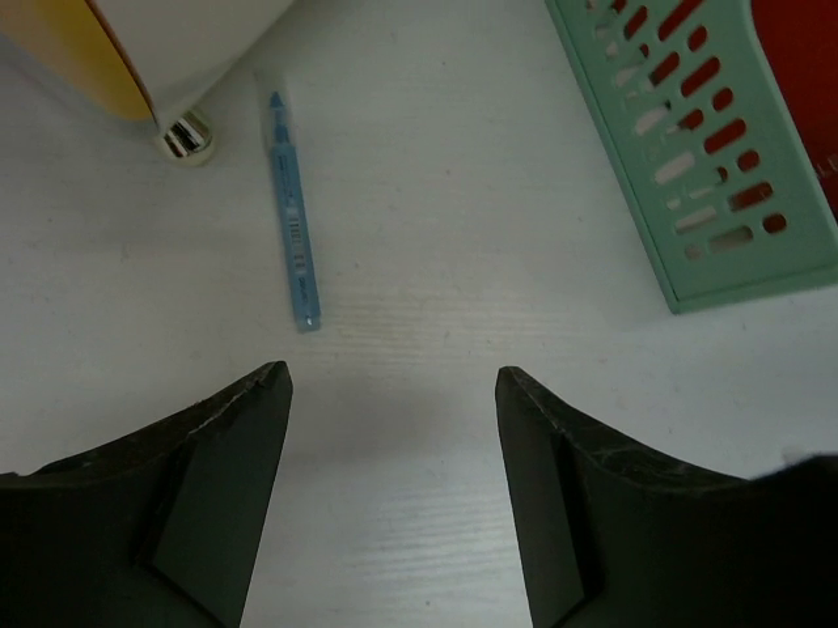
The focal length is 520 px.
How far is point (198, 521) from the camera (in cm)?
9.0
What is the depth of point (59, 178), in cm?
21.9
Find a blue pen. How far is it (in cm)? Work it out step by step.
Pixel: (280, 149)
Edge pixels: (272, 91), (310, 330)
Span in pixels = √((310 - 272)² + (330 - 91)²) = 242 px
Physical span ≈ 11.2 cm
Depth = focal length × physical span / span in pixels = 520 × 11.2 / 242 = 24.1 cm
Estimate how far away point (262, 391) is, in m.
0.127
